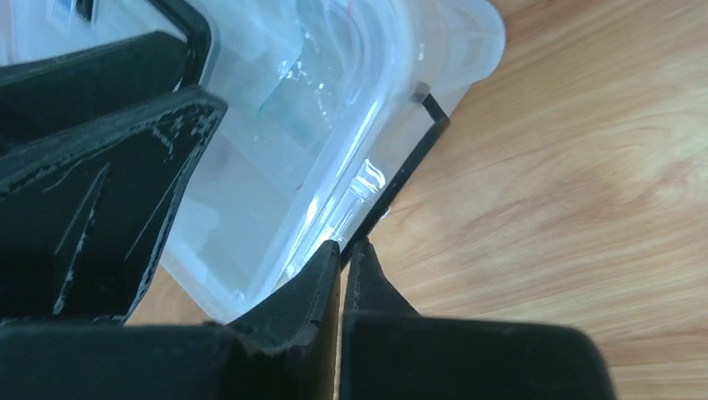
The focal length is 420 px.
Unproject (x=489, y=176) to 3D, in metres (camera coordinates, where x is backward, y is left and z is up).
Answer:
(-0.240, -0.079, 0.014)

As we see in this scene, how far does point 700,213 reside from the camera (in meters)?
0.190

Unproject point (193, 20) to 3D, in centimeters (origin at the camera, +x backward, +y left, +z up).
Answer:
(-14.5, 5.6, 6.3)

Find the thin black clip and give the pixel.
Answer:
[404, 171]

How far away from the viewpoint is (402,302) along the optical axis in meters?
0.089

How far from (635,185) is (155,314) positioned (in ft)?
1.808

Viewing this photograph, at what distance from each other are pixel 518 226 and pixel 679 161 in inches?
3.24

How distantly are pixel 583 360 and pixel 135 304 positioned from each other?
5.74 inches

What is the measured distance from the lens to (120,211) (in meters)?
0.131

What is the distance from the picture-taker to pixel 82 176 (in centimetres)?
11.7

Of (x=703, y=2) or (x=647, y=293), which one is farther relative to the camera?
(x=647, y=293)

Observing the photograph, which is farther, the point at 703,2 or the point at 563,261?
the point at 563,261

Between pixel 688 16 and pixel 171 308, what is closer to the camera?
pixel 688 16

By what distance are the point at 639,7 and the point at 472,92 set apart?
0.082 metres

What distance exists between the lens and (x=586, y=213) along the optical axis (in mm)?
218

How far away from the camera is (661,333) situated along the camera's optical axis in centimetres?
21.6

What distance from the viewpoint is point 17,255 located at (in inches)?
4.72

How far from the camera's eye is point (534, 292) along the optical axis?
0.248m
